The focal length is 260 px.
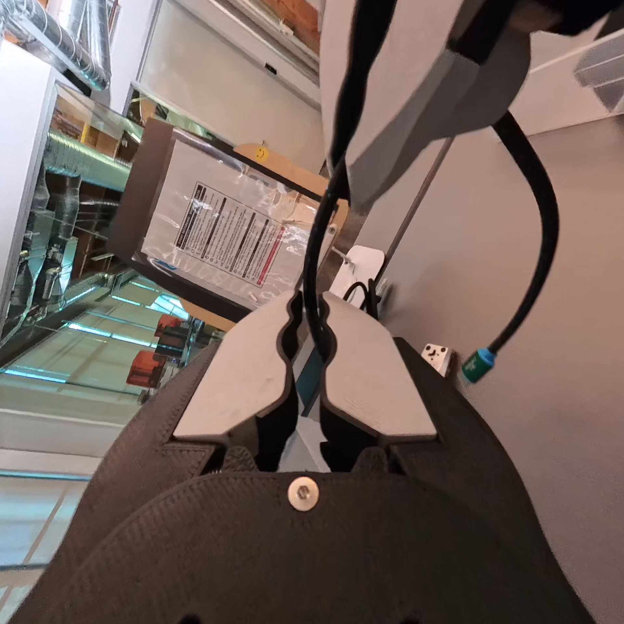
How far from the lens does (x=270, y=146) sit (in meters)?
3.628

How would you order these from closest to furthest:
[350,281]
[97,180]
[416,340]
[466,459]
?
[466,459] → [416,340] → [350,281] → [97,180]

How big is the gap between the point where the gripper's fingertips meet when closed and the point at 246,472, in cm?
10.0

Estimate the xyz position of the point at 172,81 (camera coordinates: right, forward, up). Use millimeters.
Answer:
(-1657, 3101, 2735)

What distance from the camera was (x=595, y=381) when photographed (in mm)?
220

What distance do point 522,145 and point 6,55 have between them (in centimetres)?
320.2

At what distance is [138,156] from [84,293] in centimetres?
550.9

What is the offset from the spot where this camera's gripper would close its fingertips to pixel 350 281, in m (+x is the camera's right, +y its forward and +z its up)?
(0.090, 0.464, 0.062)

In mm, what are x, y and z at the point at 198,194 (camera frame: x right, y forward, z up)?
(-202, 466, 209)

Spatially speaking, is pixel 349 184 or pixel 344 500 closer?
pixel 344 500

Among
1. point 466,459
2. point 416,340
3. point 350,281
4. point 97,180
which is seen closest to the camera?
point 466,459

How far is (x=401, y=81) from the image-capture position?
0.073 meters

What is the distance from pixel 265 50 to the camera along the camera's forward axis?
3.208m

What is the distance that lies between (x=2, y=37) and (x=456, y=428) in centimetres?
316.8

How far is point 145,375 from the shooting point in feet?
12.034

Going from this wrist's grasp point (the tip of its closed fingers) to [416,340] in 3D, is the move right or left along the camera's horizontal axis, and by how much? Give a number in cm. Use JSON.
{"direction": "right", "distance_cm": 15.9}

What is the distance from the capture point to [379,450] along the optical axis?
6.0 centimetres

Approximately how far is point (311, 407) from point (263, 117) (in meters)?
4.096

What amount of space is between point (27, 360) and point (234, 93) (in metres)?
4.501

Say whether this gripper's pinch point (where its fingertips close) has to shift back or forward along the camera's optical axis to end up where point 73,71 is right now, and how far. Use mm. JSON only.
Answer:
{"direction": "forward", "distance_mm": 2114}

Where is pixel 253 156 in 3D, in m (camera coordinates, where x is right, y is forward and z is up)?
(-0.102, 0.461, 0.274)

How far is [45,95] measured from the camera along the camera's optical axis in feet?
6.207

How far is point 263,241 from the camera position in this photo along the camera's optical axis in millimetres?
486

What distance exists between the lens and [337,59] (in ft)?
0.304

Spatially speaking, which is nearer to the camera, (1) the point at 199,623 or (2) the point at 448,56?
(1) the point at 199,623

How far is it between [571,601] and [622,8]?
441 millimetres

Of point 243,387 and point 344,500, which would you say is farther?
point 243,387
